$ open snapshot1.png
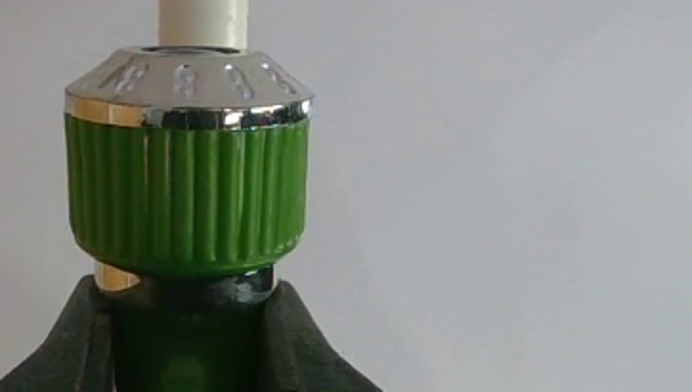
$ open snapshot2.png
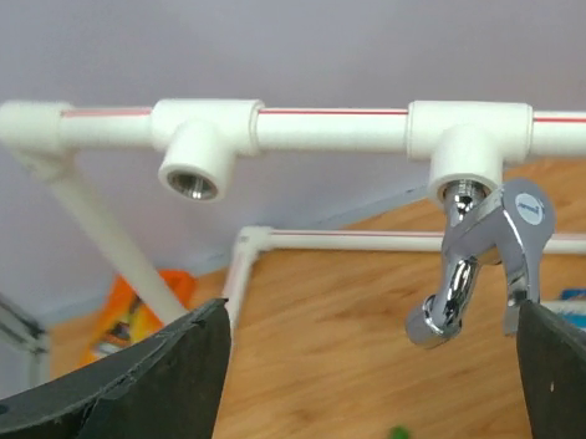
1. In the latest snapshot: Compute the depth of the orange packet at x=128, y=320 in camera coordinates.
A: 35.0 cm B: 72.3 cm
B
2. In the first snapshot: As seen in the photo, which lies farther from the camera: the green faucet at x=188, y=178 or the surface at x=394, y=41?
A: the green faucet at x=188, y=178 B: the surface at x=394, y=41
B
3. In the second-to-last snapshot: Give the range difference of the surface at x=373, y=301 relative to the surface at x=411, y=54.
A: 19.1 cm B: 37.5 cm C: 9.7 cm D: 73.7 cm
C
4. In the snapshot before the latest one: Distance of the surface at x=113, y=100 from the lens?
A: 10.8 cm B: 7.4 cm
A
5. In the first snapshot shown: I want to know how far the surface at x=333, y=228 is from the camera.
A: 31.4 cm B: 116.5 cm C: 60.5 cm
C
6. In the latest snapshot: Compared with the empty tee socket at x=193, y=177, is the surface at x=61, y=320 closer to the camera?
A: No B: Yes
A
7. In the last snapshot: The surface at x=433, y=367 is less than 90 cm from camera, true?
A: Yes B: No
A
